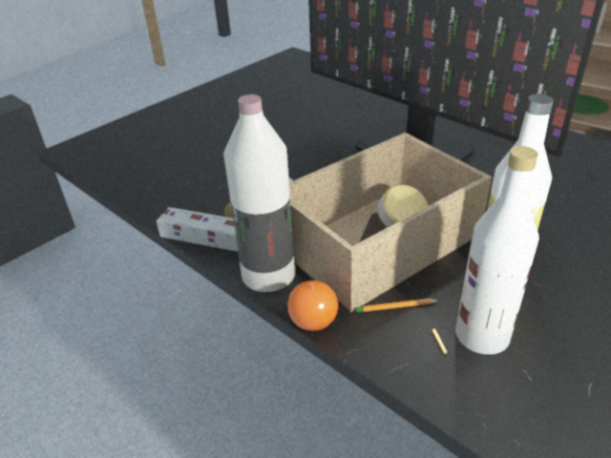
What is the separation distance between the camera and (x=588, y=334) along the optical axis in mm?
799

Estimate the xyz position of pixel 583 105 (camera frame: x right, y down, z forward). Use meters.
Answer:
(1.079, -0.479, 2.160)

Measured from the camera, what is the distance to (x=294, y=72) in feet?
5.25

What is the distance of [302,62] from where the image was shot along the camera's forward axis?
1655 mm

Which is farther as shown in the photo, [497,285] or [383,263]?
[383,263]

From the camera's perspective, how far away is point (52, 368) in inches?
64.22

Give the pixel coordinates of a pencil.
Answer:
(394, 305)

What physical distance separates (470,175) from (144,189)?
642 mm

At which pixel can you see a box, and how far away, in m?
[198, 228], 0.972 m

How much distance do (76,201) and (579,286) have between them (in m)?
2.01

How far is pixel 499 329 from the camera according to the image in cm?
74.7

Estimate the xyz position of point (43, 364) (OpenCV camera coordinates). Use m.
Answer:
(-0.775, 0.399, 1.646)

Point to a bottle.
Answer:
[260,199]

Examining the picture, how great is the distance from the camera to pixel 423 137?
120.5cm

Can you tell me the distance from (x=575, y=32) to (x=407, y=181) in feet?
1.23

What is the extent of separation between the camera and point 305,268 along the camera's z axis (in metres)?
0.92

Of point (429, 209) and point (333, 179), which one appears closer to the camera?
point (429, 209)

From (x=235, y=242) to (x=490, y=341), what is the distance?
1.458ft

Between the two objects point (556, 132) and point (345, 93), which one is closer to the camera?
point (556, 132)

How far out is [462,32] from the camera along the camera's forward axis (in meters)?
1.01
